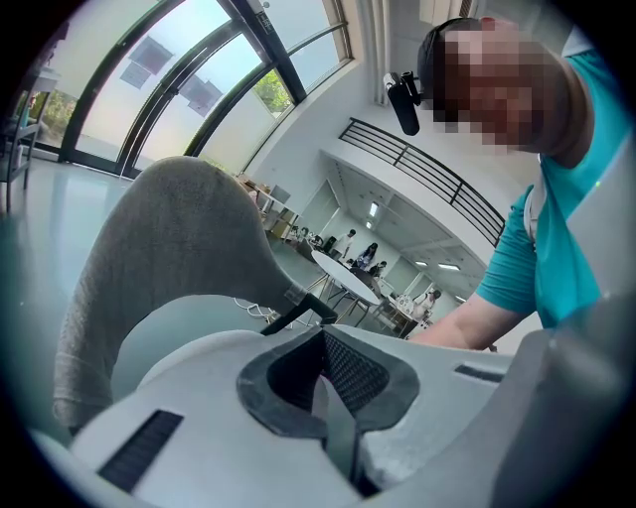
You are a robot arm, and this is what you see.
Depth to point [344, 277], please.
roughly 0.80 meters
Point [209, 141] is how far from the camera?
roughly 1.55 meters
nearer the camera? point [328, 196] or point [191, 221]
point [191, 221]
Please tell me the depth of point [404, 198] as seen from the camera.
roughly 2.76 meters
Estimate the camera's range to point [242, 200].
roughly 0.29 meters
